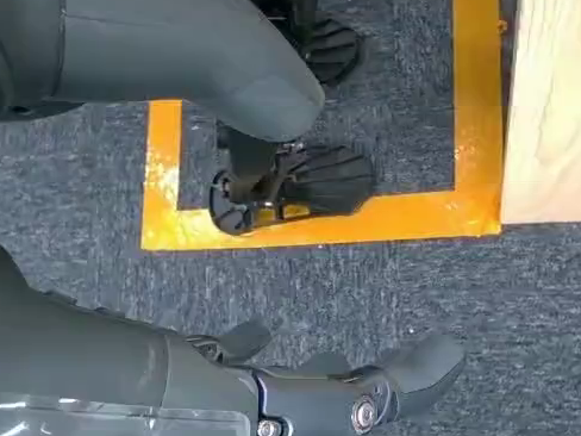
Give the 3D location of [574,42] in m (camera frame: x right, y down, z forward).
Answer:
(0.128, -0.079, 0.223)

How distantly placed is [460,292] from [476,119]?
229 mm

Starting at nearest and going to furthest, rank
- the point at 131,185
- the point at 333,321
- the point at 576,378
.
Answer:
the point at 576,378 < the point at 333,321 < the point at 131,185

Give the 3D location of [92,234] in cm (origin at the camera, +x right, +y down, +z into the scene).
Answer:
(-31.8, 2.6, 85.4)

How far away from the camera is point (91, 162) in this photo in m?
0.879

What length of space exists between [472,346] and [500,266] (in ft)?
0.346

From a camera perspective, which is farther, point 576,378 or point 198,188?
point 198,188

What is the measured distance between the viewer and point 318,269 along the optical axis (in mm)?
709

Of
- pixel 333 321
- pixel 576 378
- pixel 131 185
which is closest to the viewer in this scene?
pixel 576 378

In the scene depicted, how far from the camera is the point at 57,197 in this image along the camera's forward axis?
89.0cm

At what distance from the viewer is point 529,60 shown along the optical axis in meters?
0.241

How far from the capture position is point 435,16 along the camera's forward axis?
712mm

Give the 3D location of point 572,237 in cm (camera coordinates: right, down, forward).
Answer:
(34.2, 2.4, 60.1)

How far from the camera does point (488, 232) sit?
0.638 meters

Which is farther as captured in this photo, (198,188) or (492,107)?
(198,188)

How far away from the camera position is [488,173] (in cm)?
65.0

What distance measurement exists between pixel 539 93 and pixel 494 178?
394 millimetres

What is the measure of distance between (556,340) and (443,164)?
0.258 m

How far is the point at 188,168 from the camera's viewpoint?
0.813 meters

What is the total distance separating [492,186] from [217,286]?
406 mm

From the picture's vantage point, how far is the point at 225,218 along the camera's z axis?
75.4 centimetres

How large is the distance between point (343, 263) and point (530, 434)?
1.007 feet

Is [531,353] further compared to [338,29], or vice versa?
[338,29]
